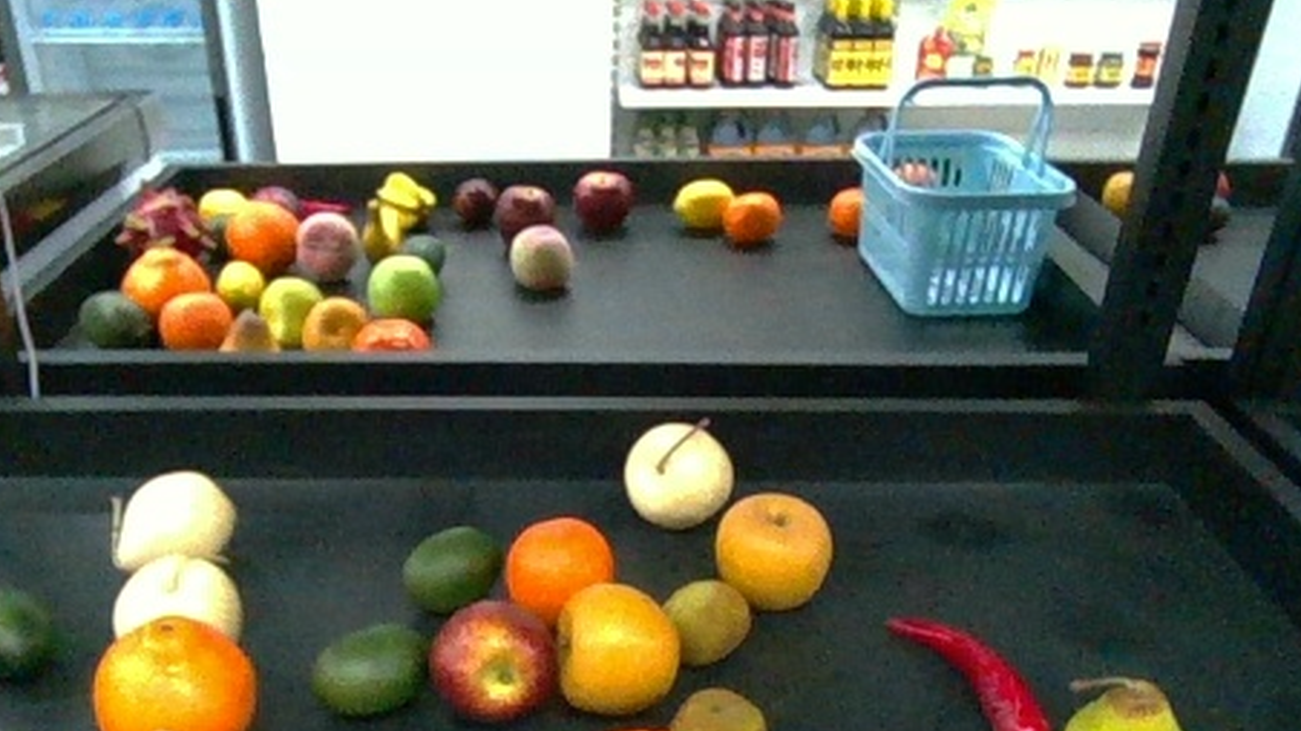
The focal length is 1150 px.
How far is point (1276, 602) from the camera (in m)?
0.856
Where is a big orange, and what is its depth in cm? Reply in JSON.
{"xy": [260, 234], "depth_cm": 158.0}
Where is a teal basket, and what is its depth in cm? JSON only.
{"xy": [957, 243], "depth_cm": 138.8}
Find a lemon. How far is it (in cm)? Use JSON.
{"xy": [703, 205], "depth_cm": 177.8}
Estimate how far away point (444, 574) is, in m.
0.851
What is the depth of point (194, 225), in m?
1.631
